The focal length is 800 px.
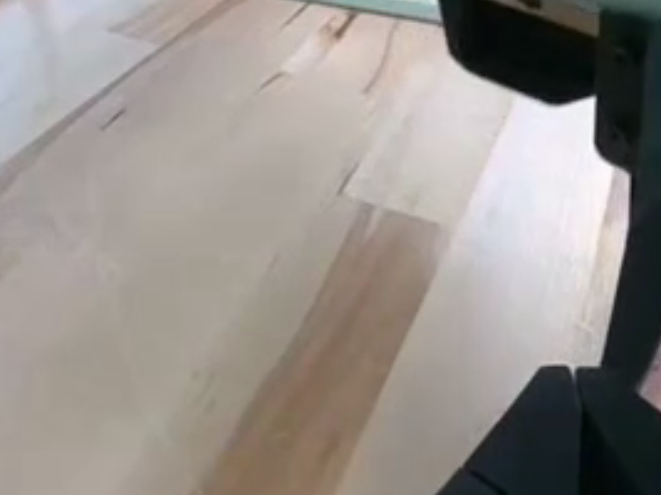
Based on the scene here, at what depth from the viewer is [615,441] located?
77 millimetres

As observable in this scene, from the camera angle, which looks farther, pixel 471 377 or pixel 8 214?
pixel 8 214

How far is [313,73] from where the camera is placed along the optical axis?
33.2 cm

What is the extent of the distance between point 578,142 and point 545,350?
11.5 centimetres

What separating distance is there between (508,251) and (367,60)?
12.7 cm

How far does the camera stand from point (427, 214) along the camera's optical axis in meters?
0.265

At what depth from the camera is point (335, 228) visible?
10.12 inches

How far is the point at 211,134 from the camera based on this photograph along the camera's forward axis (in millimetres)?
294

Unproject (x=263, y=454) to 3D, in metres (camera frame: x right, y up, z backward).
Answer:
(-0.015, -0.049, -0.194)

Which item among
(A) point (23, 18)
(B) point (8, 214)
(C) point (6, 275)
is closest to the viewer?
(C) point (6, 275)

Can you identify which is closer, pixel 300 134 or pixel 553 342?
pixel 553 342

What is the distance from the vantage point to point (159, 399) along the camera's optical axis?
0.679ft

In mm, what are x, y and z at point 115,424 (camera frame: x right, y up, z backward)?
(-49, -42, -201)

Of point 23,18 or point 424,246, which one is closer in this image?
point 424,246

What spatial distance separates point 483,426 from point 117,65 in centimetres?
20.8

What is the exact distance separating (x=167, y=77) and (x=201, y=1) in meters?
0.069

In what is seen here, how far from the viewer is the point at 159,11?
365 mm

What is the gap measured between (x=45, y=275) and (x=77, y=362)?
0.034 meters

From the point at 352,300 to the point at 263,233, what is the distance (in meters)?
0.039

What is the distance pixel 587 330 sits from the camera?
0.225 meters

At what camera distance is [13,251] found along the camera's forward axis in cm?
24.7

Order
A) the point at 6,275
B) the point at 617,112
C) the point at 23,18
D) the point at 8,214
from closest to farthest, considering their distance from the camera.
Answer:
1. the point at 617,112
2. the point at 6,275
3. the point at 8,214
4. the point at 23,18

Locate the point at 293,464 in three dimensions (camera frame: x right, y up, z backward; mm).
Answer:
(-8, -51, -192)
